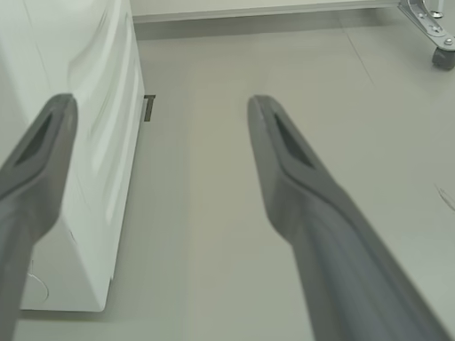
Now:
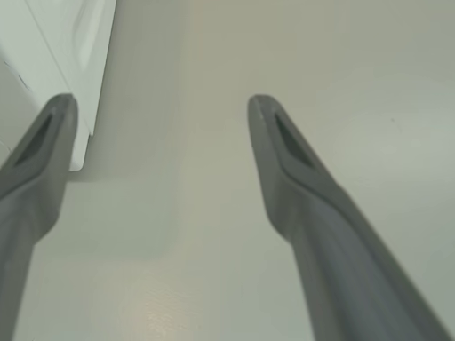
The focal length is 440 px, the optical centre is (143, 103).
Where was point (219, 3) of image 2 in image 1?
[217, 162]
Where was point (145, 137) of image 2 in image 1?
[156, 281]
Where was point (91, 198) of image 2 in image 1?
[108, 338]
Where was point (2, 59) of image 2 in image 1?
[60, 222]
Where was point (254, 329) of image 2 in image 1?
out of view
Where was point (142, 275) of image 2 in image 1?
out of view
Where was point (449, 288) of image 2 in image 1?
out of view
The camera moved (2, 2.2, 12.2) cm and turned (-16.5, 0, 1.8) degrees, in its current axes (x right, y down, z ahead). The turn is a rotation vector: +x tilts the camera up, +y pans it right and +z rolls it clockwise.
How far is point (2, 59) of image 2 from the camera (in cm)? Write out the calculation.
In image 1: (60, 222)
Lens distortion: small
Corrected for the turn = (60, 222) rotated by (16.5, 0, -1.8) degrees = (65, 95)
Disparity in x = 65 - 2 = 63 px
Pixels from centre = 65 - 143 = -78 px
Depth = (focal length * move right - pixels from centre * move ahead) / disparity = (440 * 2 - (-78) * 12.2) / 63 = (880 - (-951.6)) / 63 = 1831.6 / 63 = 29.1 cm
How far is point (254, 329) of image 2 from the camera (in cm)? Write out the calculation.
In image 1: out of view, so can't triangulate
Depth by eye ~ 33.3 cm
